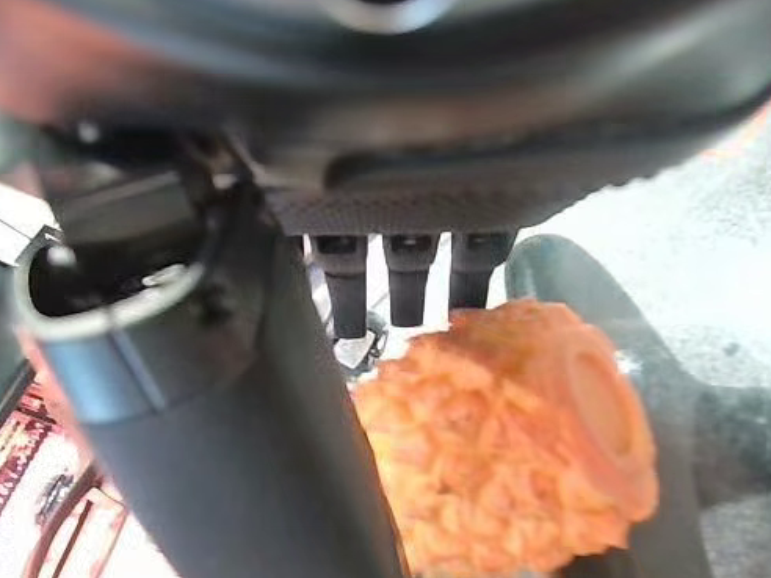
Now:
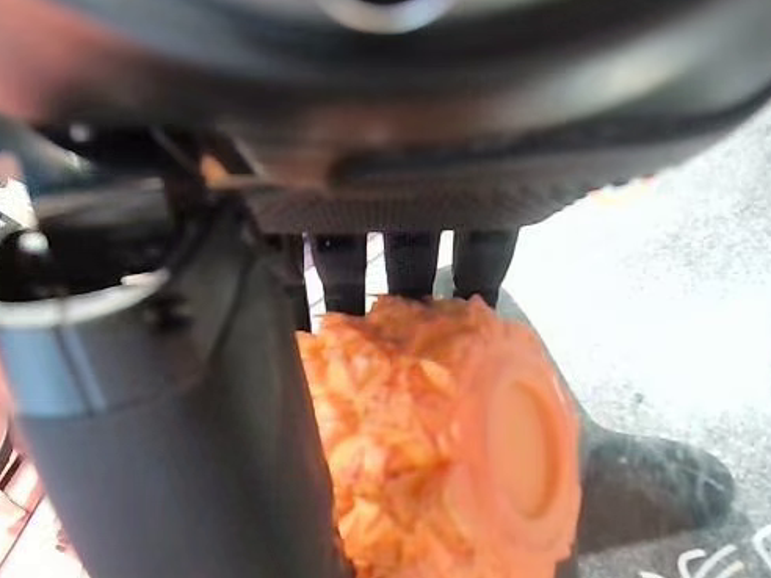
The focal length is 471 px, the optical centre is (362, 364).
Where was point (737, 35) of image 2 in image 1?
on the gripper
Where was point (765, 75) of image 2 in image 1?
on the gripper
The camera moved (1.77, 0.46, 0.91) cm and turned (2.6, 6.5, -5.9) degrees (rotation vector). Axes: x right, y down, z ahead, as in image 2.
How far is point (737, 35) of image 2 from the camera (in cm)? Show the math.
Same point in image 1: it moves with the camera, so can't triangulate
Depth by eye ≈ 4.0 cm
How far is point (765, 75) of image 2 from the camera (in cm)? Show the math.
Same point in image 1: it moves with the camera, so can't triangulate
Depth by eye ≈ 4.4 cm
